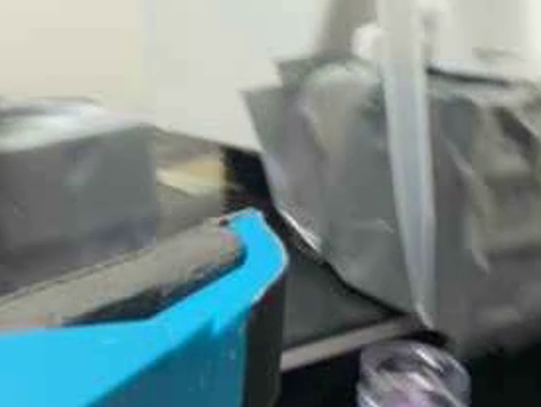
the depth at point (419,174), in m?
roughly 0.42 m
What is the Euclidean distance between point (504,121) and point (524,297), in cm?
roughly 9 cm
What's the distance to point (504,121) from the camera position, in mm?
roughly 404 mm
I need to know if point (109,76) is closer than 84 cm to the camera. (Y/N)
N
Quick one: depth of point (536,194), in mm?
roughly 432 mm
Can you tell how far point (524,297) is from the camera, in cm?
roughly 44 cm
